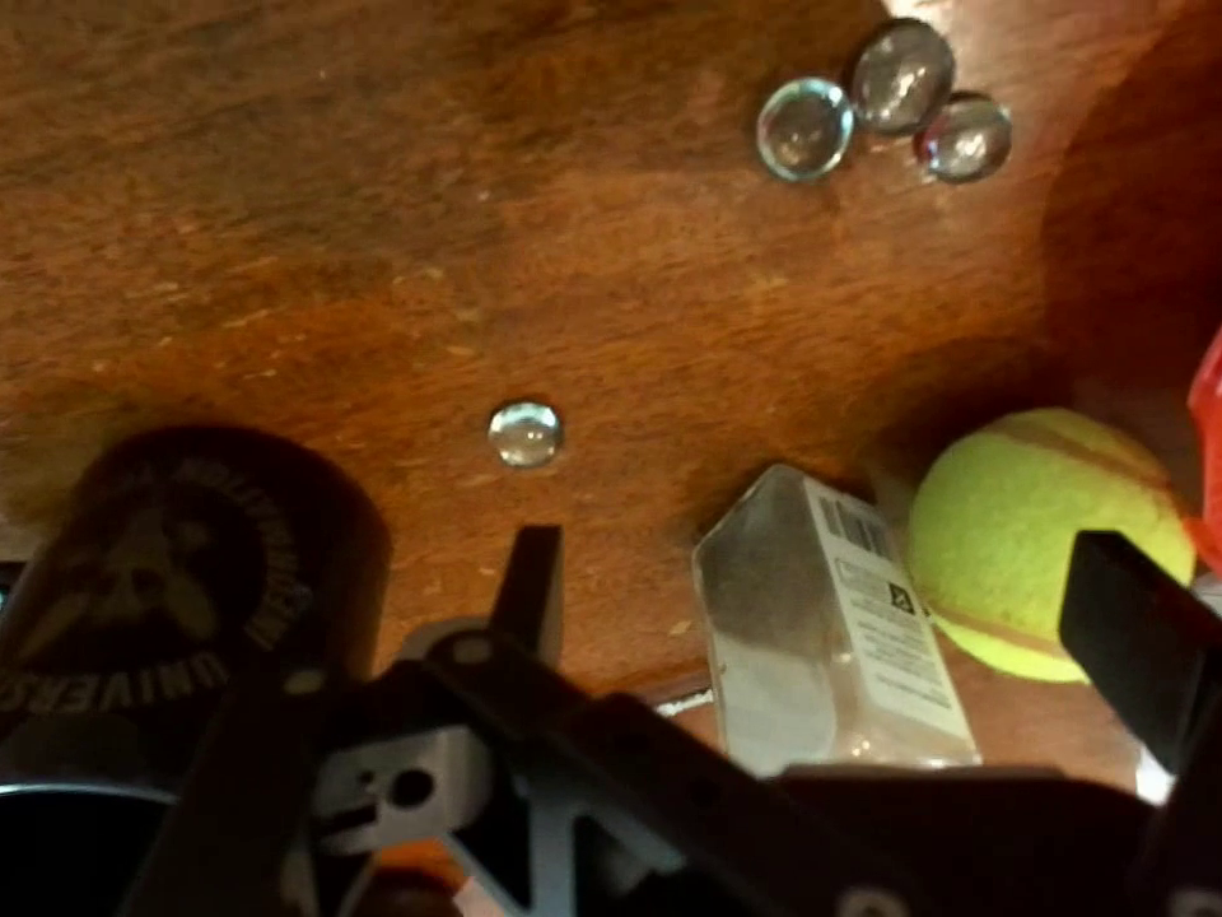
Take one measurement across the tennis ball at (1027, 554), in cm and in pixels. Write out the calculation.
Real span ≈ 6.1 cm
Endpoints: (944, 633), (1143, 447)
Span in pixels = √((1143 − 944)² + (633 − 447)²) = 272 px
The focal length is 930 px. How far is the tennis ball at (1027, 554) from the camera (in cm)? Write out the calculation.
Distance = focal length × real span ÷ span in pixels = 930 × 6.1 ÷ 272 = 20.9 cm
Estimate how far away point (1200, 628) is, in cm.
12.6
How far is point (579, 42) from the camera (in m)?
0.177
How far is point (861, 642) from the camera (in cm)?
20.5
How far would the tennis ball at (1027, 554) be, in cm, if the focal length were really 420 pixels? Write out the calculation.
Distance = focal length × real span ÷ span in pixels = 420 × 6.1 ÷ 272 = 9.4 cm
